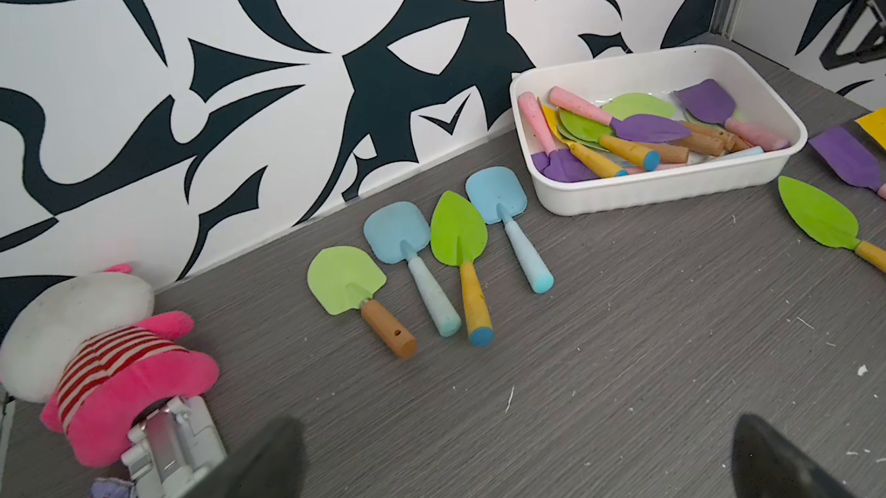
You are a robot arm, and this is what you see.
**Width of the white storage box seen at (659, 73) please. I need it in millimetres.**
355

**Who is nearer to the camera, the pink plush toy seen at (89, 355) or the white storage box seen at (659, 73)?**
pink plush toy

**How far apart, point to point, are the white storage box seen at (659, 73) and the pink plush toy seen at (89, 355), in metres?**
0.752

